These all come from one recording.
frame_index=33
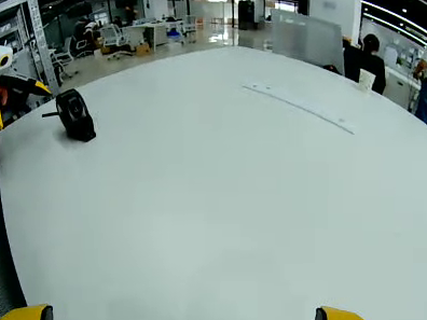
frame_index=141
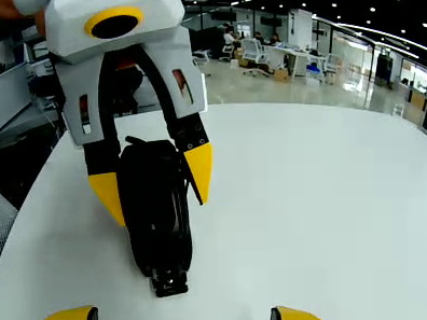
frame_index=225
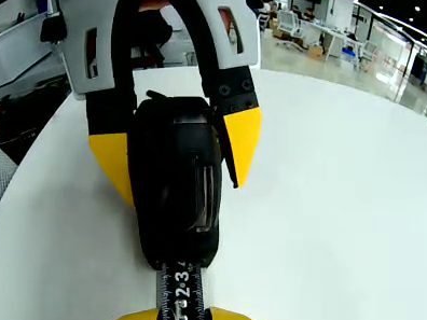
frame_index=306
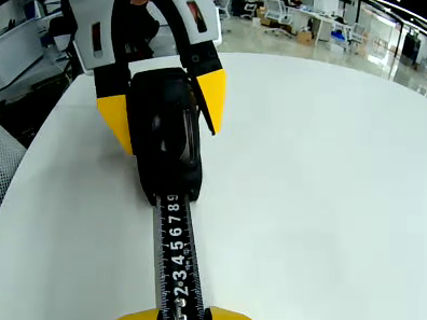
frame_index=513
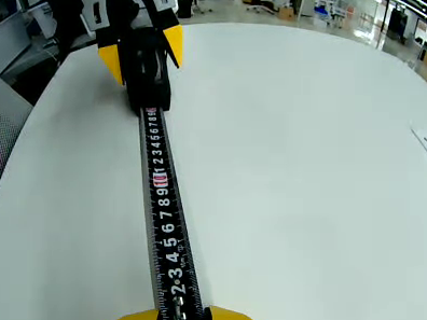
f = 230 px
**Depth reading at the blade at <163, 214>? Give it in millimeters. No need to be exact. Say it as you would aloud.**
One hundred forty-four millimetres

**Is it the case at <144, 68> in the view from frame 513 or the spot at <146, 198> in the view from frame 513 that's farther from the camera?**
The case at <144, 68> in the view from frame 513

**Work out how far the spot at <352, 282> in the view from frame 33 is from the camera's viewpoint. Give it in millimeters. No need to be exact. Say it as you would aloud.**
One hundred seventy-one millimetres

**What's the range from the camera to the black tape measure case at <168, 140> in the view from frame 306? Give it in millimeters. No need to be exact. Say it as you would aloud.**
One hundred forty-seven millimetres

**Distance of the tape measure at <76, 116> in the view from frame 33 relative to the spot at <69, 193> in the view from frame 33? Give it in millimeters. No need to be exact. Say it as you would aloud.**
One hundred sixty-seven millimetres

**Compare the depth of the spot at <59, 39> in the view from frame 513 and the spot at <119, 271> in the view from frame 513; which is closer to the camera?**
The spot at <119, 271> in the view from frame 513

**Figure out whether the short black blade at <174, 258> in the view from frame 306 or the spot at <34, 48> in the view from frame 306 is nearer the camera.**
The short black blade at <174, 258> in the view from frame 306

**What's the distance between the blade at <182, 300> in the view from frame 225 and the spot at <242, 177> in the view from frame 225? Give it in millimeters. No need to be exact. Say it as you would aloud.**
Seventy-seven millimetres

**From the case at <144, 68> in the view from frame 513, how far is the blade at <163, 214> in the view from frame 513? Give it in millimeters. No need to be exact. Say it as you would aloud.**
One hundred fifty-two millimetres

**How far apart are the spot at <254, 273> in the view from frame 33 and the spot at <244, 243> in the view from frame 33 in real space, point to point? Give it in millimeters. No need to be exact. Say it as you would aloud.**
Thirty-three millimetres

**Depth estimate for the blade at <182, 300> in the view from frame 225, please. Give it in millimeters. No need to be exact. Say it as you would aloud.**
One hundred four millimetres

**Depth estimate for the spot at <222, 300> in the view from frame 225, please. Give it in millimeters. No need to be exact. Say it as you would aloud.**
One hundred twenty millimetres

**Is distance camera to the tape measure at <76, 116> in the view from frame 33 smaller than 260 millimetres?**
No

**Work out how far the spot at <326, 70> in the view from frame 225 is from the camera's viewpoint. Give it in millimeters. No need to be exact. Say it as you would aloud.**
Three thousand thirty-four millimetres

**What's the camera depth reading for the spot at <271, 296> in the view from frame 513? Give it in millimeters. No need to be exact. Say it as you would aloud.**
One hundred nineteen millimetres

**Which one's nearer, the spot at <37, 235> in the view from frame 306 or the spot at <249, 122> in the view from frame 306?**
The spot at <37, 235> in the view from frame 306

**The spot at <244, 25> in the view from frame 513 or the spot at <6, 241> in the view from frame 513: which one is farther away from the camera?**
The spot at <244, 25> in the view from frame 513

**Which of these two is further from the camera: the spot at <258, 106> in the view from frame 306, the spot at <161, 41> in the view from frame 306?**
The spot at <161, 41> in the view from frame 306

